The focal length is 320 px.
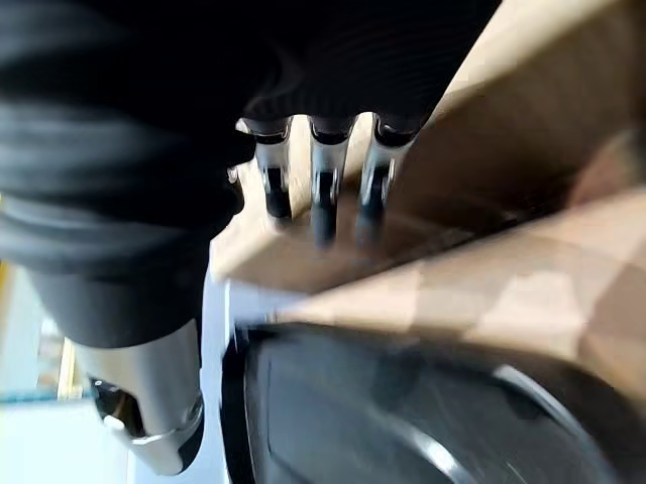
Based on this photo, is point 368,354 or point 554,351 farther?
point 368,354

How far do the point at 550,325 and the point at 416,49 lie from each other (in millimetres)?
99

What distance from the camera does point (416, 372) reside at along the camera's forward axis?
0.123 metres

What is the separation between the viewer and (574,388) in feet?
0.303

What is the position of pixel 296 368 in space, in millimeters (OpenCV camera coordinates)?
(-6, 61, 173)

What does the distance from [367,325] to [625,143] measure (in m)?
0.135

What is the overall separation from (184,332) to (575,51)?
13.9 cm

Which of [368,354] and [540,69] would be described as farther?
[368,354]

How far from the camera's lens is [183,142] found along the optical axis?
2.03 inches

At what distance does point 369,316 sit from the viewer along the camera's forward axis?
6.91 inches

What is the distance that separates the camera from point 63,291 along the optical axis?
59mm

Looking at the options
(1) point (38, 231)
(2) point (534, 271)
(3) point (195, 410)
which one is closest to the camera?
(1) point (38, 231)

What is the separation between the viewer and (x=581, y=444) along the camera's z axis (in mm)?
86

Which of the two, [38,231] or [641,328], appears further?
[641,328]

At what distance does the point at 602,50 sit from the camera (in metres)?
0.096

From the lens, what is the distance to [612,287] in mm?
99

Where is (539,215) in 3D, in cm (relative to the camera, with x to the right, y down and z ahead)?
(11.5, -2.1, 15.8)

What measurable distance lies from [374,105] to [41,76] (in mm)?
62

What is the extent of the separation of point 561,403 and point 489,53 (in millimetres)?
110

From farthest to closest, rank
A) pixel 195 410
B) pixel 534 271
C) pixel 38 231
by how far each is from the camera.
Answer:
pixel 534 271 > pixel 195 410 > pixel 38 231

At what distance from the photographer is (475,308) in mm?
132

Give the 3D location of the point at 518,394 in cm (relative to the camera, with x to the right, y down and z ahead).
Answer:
(6.5, 4.3, 9.9)
